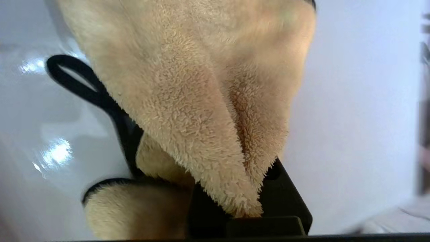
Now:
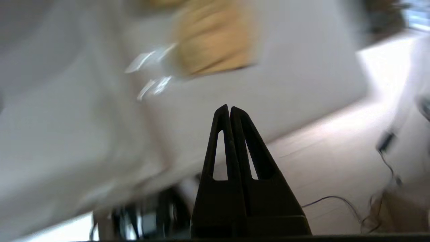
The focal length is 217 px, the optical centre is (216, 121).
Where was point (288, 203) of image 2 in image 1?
on the gripper
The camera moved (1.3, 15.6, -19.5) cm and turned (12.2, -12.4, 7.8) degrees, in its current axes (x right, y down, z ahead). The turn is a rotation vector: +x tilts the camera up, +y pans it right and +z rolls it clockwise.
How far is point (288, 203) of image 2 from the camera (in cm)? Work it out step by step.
Match in image 1: it moves with the camera, so can't triangulate
Depth: about 7.2 cm
